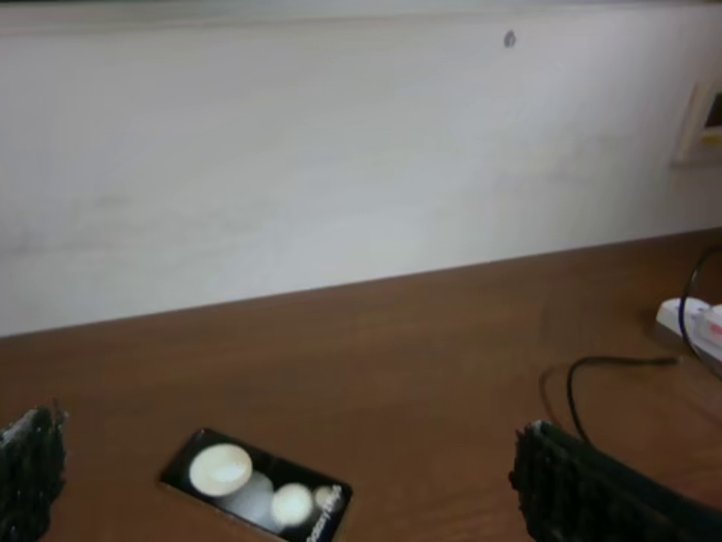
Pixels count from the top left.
Does the TCP fall short of the phone after 0.5 m along its heading? no
What lateral correction lines the TCP up with the phone? left 0.025 m
